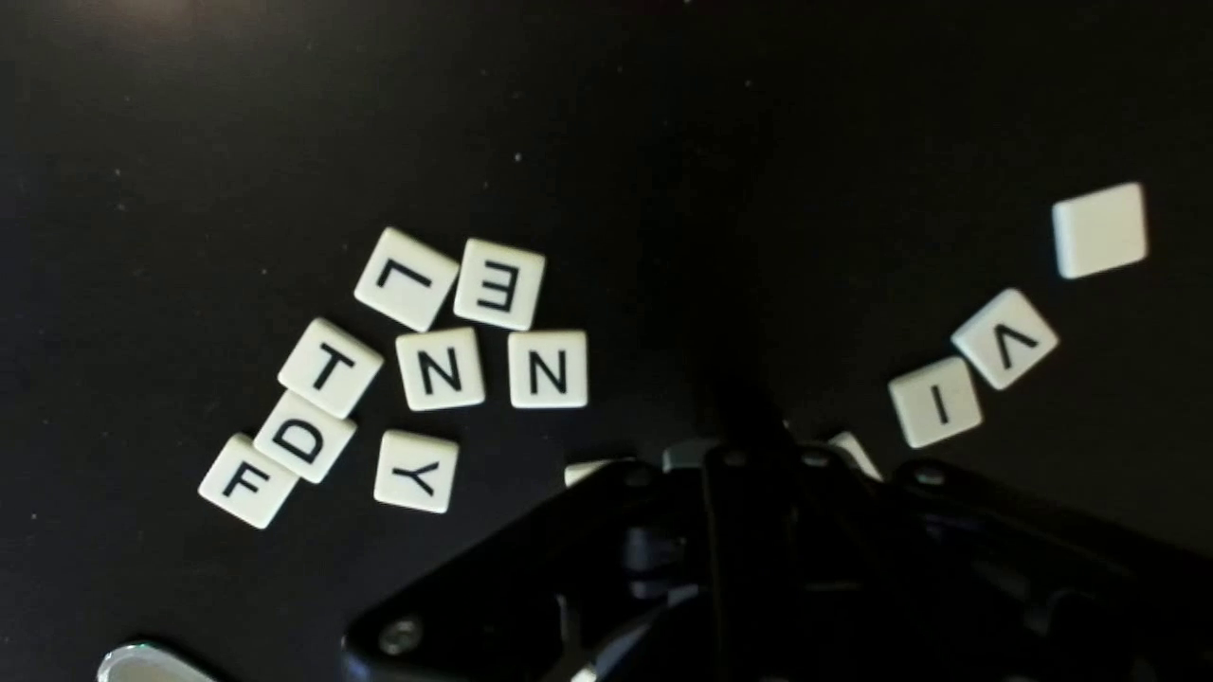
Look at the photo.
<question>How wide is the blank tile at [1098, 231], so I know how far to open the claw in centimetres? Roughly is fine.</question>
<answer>About 2cm.</answer>
